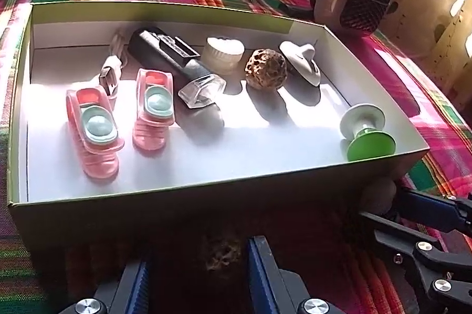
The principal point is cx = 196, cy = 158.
Roughly where is the small brown pitted ball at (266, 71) relative to the camera, in cm? Use x right, y down, z forward for the axes and give x, y, z.
(4.4, -6.0, 20.2)
